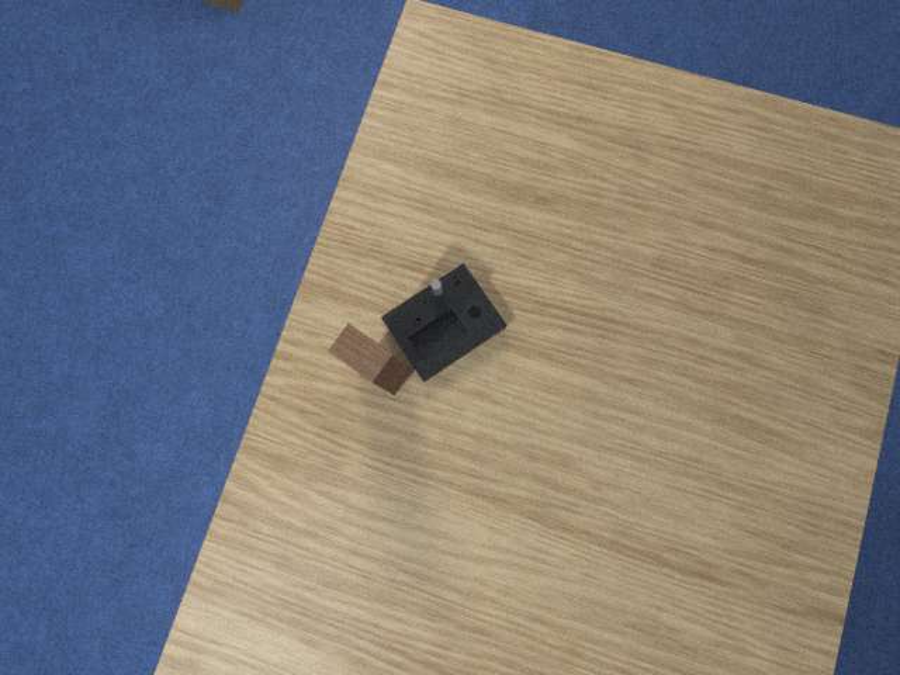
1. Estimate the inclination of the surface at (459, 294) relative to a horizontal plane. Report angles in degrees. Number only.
0
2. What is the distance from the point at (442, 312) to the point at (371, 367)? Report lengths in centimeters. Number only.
18.6
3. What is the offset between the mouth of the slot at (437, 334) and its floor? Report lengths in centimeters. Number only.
1.7
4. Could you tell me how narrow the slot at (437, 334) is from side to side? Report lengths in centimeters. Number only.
3.5
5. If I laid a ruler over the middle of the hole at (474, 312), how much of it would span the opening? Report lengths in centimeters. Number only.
1.6
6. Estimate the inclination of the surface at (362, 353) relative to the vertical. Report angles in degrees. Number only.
90
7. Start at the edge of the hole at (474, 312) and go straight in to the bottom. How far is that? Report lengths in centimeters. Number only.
1.2
